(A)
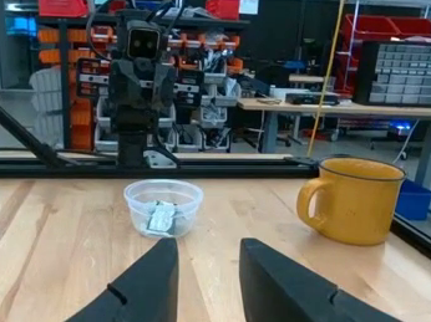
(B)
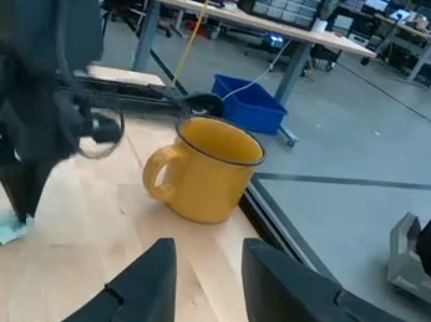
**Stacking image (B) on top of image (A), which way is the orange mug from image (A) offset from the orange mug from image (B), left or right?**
right

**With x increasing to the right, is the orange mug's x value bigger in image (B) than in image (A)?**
no

